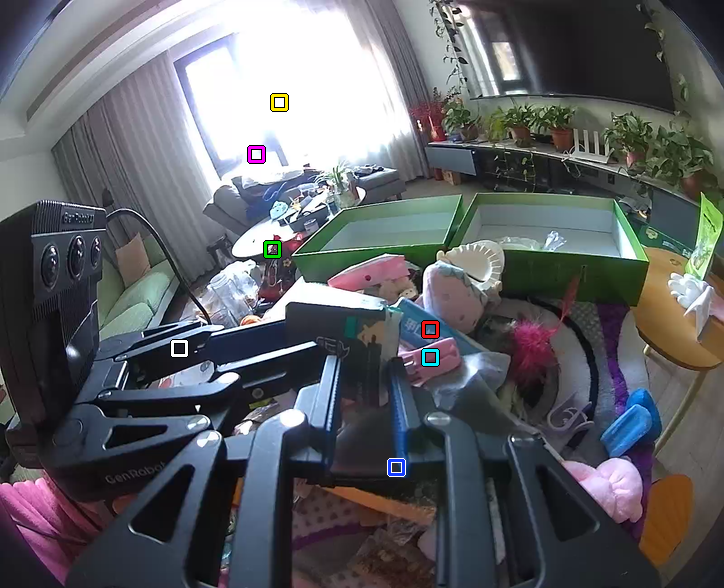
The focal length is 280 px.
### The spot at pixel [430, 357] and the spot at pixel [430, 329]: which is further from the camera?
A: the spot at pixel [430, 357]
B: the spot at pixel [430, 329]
B

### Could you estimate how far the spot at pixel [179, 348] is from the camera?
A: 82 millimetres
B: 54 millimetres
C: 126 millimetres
C

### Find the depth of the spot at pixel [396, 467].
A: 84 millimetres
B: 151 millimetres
B

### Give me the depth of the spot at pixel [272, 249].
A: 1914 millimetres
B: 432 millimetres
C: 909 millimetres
C

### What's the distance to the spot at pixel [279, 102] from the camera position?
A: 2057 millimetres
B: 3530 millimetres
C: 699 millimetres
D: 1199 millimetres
A

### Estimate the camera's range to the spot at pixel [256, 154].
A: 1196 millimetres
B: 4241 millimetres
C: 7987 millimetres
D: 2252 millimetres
D

